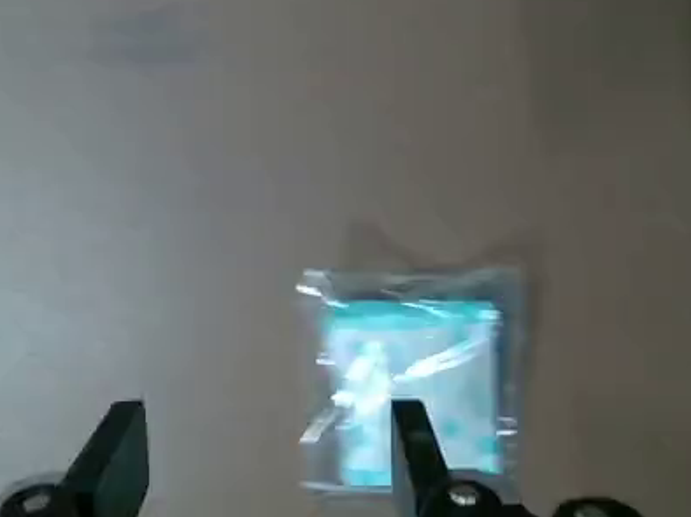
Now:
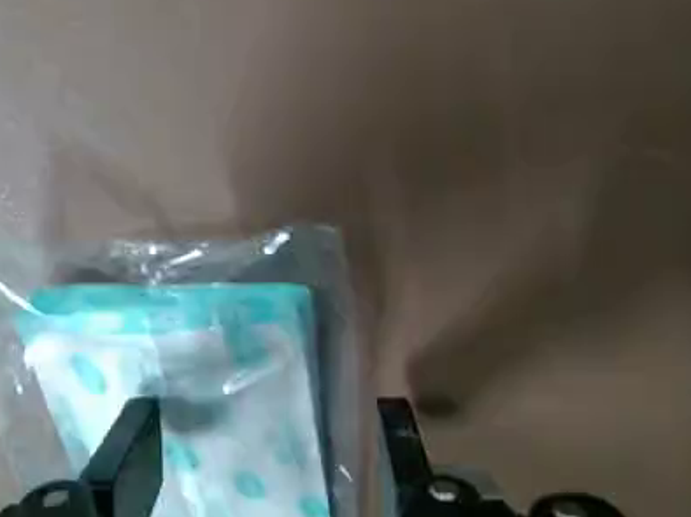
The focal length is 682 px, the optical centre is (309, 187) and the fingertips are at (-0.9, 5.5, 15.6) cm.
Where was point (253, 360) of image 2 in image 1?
[459, 347]
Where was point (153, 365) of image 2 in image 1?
[400, 348]
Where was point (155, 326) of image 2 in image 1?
[403, 325]
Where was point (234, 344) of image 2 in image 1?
[448, 337]
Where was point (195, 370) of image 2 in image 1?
[424, 352]
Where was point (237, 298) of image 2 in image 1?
[452, 309]
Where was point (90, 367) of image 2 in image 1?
[363, 348]
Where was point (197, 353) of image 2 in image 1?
[426, 341]
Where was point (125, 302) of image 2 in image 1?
[387, 310]
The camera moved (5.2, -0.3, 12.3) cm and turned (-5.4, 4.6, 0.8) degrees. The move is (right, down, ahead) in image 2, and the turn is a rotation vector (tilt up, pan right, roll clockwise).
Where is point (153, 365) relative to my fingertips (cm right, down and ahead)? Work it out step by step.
Match in image 1: (400, 348)
Lens distortion: small
Without the rotation = (400, 348) rotated by (5.4, -4.6, -0.8) degrees = (345, 280)
Disparity in x = 345 - 153 = 192 px
Pixels from centre = 345 - 309 = 36 px
Depth = (focal length × move right - pixels from centre × move ahead) / disparity = (682 × 5.2 - 36 × 12.3) / 192 = (3546.4 - 442.8) / 192 = 3103.6 / 192 = 16.2 cm
Right of the camera = (x - centre x) × depth / focal length = (153 - 309) × 16.2 / 682 = -3.7 cm
Down from the camera = (y - centre y) × depth / focal length = (365 - 187) × 16.2 / 682 = 4.2 cm
From the fingertips = (right, down, depth) - fingertips = (-3.7, 4.2, 16.2) - (-0.9, 5.5, 15.6) = (-2.8, -1.3, 0.6) cm
Would closing now pinch that exact spot? maybe
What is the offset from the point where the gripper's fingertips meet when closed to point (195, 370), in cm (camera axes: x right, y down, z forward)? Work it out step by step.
Match in image 1: (424, 352)
Lens distortion: small
Without the rotation = (424, 352) rotated by (5.4, -4.6, -0.8) degrees = (369, 283)
Disparity in x = 369 - 195 = 174 px
Pixels from centre = 369 - 309 = 60 px
Depth = (focal length × move right - pixels from centre × move ahead) / disparity = (682 × 5.2 - 60 × 12.3) / 174 = (3546.4 - 738) / 174 = 2808.4 / 174 = 16.1 cm
Right of the camera = (x - centre x) × depth / focal length = (195 - 309) × 16.1 / 682 = -2.7 cm
Down from the camera = (y - centre y) × depth / focal length = (370 - 187) × 16.1 / 682 = 4.3 cm
From the fingertips = (right, down, depth) - fingertips = (-2.7, 4.3, 16.1) - (-0.9, 5.5, 15.6) = (-1.8, -1.2, 0.5) cm
Would closing now pinch that exact spot? maybe
